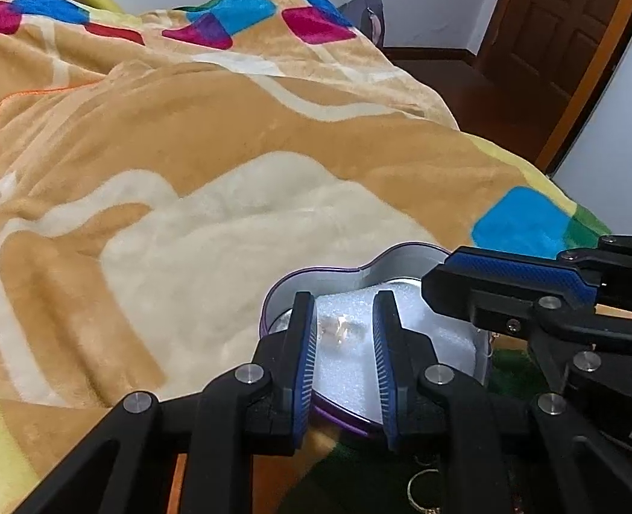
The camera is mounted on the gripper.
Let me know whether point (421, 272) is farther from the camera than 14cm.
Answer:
yep
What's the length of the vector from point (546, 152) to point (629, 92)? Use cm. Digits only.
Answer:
37.4
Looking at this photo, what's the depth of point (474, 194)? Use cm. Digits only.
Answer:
24.8
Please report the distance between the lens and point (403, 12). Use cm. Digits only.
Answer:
146.0
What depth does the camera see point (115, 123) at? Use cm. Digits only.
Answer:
21.8
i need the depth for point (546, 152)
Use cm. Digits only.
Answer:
102.7
